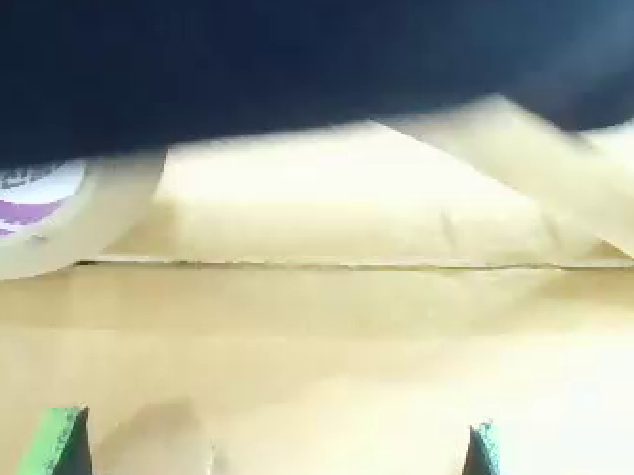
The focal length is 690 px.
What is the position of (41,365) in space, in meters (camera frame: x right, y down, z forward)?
(-0.115, 0.054, 0.270)

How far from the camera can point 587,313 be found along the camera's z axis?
31.8 cm

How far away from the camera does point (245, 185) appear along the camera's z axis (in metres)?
0.35

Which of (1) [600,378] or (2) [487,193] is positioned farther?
(2) [487,193]

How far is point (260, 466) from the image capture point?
25.2cm

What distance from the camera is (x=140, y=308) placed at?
0.969ft

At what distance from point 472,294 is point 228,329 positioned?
11.5cm

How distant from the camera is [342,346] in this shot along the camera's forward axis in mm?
293

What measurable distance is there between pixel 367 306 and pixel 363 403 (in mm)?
49

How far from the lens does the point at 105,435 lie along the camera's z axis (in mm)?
253

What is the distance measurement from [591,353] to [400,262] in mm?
101

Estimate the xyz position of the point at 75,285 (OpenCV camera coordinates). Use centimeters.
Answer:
(-10.9, 2.1, 29.9)

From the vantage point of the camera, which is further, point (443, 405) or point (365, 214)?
point (365, 214)

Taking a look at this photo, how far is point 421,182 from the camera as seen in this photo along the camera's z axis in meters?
0.37

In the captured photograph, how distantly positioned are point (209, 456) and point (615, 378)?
0.18m

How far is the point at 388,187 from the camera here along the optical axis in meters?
0.36

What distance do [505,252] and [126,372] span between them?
19.0 cm

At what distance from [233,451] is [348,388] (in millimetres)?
55

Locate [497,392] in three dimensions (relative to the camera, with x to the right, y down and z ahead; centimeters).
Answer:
(7.8, 6.5, 28.5)

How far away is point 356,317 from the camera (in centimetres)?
30.4
